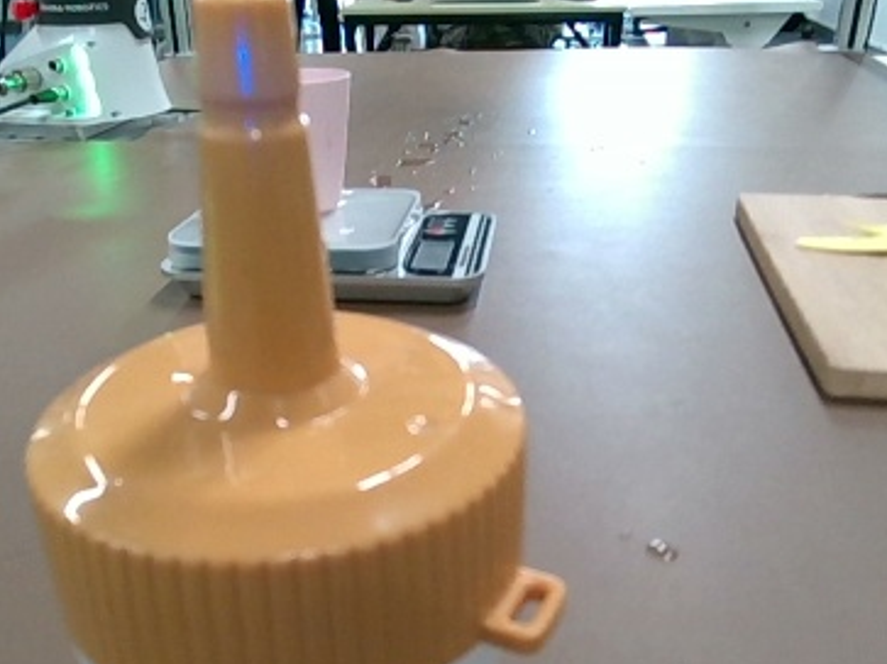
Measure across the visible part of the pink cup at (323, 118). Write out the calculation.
Real size: about 8.6 cm
Edges: (323, 69), (323, 211)
Size in the image = 211 - 69 = 142 px
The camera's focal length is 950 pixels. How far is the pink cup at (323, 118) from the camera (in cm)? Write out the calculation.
Distance = focal length * real size / size in the image = 950 * 8.6 / 142 = 57.5 cm
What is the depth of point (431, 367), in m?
0.101
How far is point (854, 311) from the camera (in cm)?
50.7
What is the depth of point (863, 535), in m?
0.352
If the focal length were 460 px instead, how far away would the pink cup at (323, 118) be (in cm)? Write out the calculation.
Distance = focal length * real size / size in the image = 460 * 8.6 / 142 = 27.9 cm
